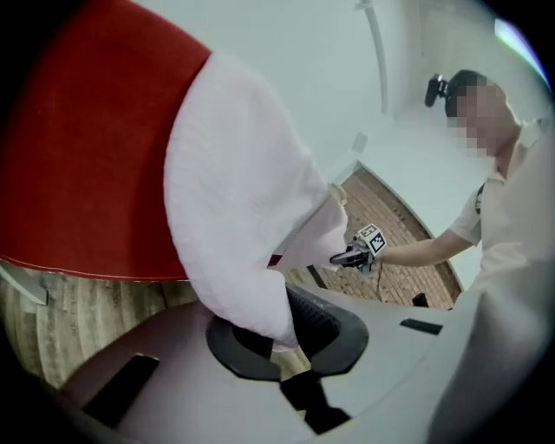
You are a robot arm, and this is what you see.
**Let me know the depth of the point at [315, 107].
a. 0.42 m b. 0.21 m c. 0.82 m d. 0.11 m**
c

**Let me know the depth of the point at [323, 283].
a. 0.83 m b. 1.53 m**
b

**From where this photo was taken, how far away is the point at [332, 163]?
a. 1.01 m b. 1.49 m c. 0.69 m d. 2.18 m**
b

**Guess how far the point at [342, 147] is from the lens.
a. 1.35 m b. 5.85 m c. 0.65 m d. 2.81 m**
a

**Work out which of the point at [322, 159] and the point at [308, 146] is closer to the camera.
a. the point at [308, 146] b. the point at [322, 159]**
a

